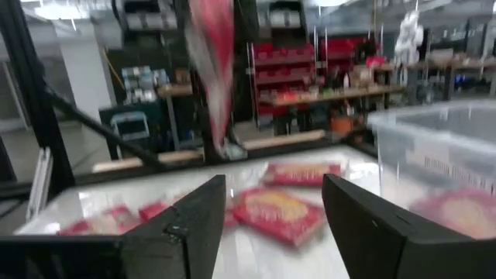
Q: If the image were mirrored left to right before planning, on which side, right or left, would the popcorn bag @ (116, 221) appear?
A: Right
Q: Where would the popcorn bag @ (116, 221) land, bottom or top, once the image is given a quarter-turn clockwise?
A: Top
